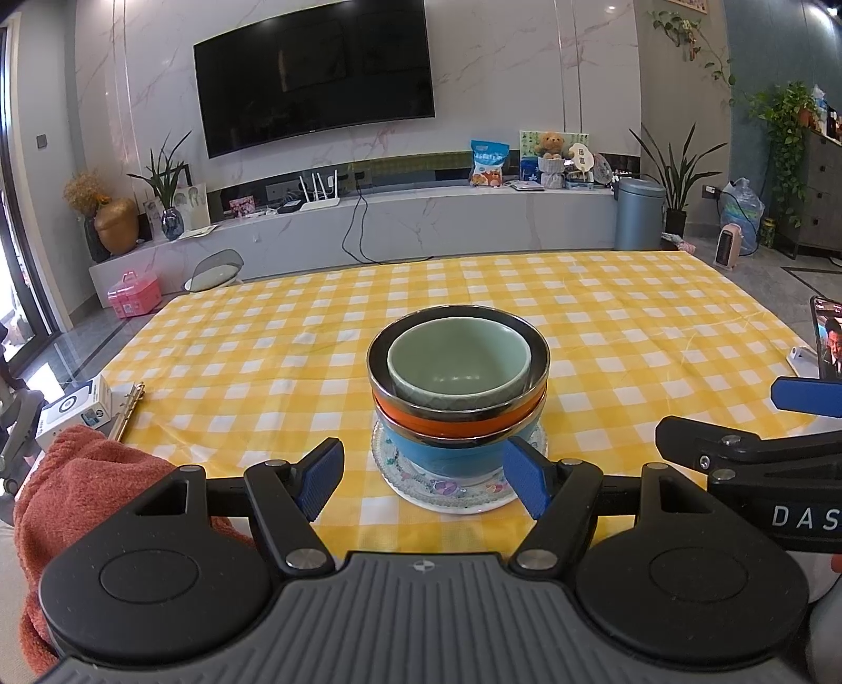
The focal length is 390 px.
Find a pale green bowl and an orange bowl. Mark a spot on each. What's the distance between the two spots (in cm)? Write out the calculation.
Pale green bowl: at (460, 362), depth ≈ 27.7 cm
Orange bowl: at (434, 428), depth ≈ 24.4 cm
Gap in the image plane ≈ 4.5 cm
Depth gap = 27.7 - 24.4 = 3.3 cm
Distance = √(gap in the image plane² + depth gap²) = √(4.5² + 3.3²) = 5.6 cm
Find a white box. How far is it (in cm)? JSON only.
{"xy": [89, 404], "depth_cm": 34.5}
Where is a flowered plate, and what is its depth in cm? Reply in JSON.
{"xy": [440, 495], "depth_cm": 28.0}
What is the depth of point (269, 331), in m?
0.56
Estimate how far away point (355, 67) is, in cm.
150.8
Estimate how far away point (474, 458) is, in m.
0.26
